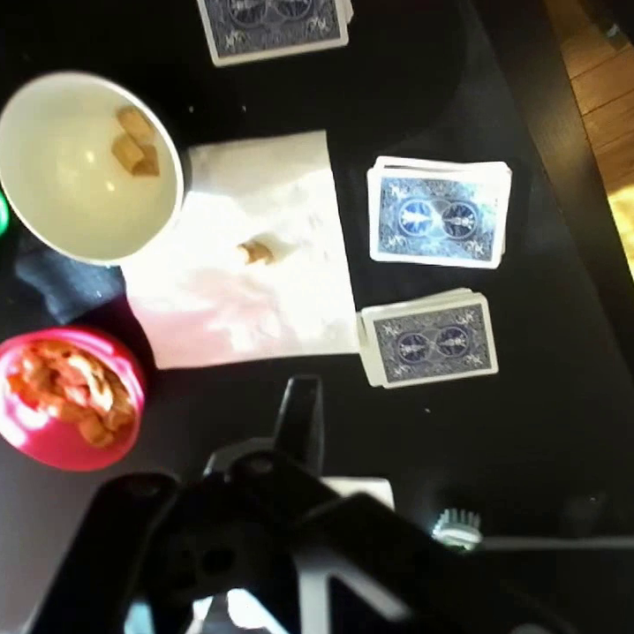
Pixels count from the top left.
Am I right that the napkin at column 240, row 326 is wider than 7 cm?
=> Yes.
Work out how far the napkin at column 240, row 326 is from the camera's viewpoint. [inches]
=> Its depth is about 19.5 in.
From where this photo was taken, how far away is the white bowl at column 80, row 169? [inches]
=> 17.2 in.
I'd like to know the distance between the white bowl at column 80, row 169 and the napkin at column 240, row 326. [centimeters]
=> Roughly 15.4 cm in a straight line.
